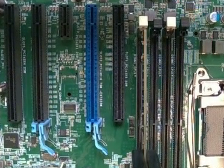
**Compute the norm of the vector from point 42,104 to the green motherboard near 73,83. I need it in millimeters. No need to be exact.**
29

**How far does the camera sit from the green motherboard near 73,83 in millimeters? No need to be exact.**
195

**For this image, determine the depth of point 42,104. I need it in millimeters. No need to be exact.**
194

